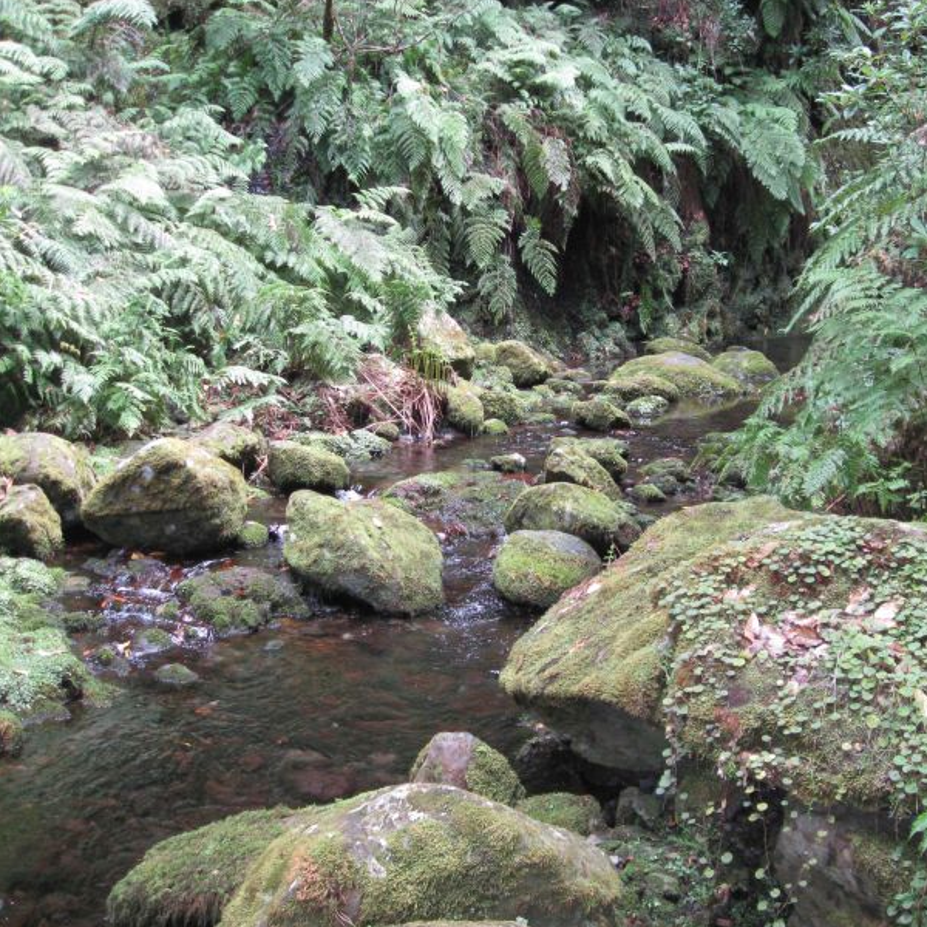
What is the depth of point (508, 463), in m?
7.771
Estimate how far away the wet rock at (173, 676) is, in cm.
443.0
